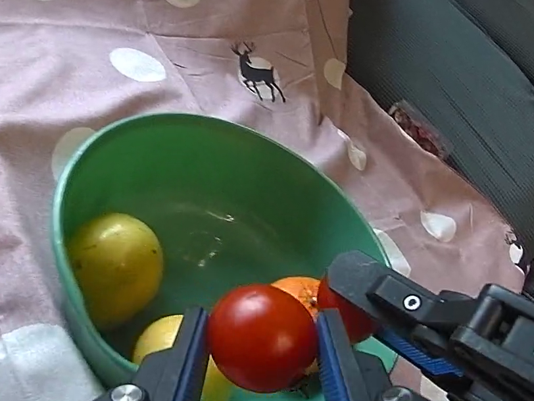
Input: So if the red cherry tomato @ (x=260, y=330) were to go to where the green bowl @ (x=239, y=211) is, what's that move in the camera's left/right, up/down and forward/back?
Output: left: 0.020m; up: 0.037m; forward: 0.194m
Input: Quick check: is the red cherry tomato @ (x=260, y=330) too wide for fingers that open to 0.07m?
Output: no
